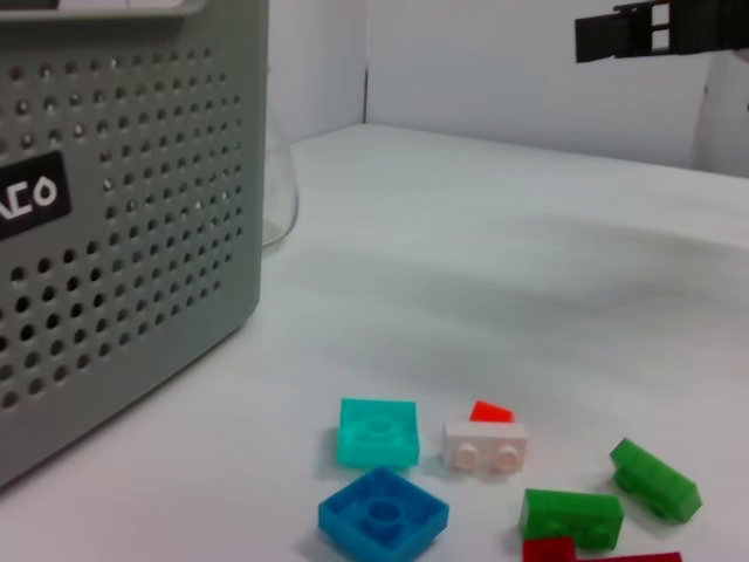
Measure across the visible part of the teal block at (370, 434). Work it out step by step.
Actual size ≈ 3.2 cm
Opposite edges: (337, 434), (418, 434)
Size in pixels = 418 - 337 = 81 px
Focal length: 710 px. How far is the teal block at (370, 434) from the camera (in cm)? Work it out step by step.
Depth = focal length × actual size / size in pixels = 710 × 3.2 / 81 = 28.0 cm
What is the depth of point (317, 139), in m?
0.83
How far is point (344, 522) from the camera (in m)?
0.23
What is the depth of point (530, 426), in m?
0.31
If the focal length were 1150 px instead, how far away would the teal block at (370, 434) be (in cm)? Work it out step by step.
Depth = focal length × actual size / size in pixels = 1150 × 3.2 / 81 = 45.4 cm
